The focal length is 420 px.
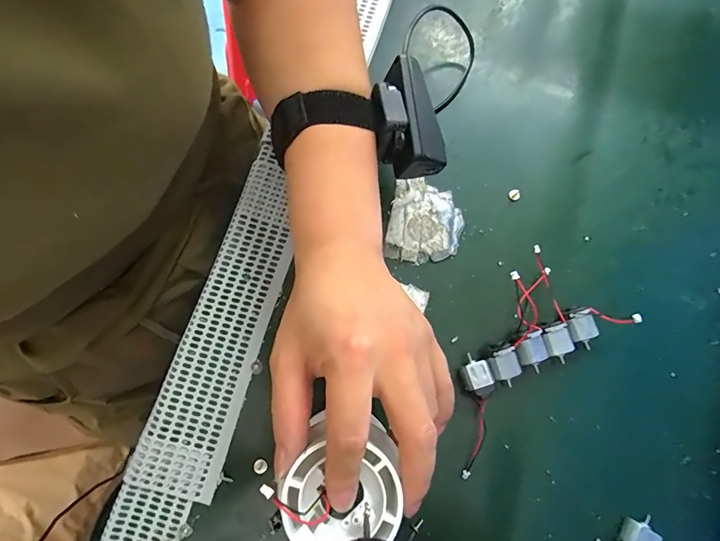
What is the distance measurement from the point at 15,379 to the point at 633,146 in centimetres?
50.9

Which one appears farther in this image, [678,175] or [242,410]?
[678,175]

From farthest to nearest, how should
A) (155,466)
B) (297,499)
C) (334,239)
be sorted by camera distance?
(155,466), (334,239), (297,499)

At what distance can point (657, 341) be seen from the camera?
29.0cm

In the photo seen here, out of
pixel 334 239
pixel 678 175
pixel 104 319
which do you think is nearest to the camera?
pixel 334 239

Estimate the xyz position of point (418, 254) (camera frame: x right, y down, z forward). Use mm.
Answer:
(42, -12, 303)

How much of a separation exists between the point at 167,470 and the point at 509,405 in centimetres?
22.3

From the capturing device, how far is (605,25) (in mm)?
406

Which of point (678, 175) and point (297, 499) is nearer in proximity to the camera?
point (297, 499)

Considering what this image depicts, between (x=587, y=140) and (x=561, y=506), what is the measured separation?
0.271m

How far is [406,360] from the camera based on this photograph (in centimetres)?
19.5

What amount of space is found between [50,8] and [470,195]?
25.9 centimetres

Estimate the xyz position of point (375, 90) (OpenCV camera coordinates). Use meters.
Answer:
(0.010, -0.109, 0.254)

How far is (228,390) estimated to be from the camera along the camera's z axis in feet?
0.903

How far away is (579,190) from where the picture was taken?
320 millimetres

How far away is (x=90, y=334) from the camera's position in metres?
0.293

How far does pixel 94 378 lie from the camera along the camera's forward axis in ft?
1.069

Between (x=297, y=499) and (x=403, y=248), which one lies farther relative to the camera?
(x=403, y=248)

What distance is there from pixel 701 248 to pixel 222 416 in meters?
0.361

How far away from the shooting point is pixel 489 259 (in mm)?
306

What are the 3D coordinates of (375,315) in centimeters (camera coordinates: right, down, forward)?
(0.8, 2.2, 20.3)

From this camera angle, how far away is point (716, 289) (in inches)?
11.85

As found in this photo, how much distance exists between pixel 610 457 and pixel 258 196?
0.300m
